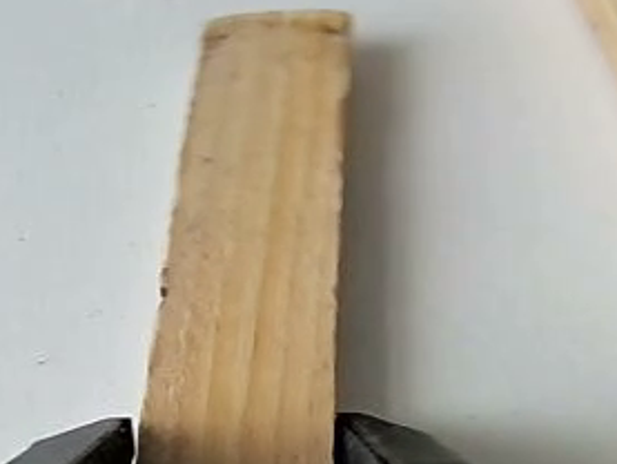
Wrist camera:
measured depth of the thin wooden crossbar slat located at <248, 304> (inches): 4.0
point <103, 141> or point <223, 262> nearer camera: point <223, 262>
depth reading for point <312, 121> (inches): 4.9
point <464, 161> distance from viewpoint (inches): 5.4
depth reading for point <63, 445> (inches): 3.0
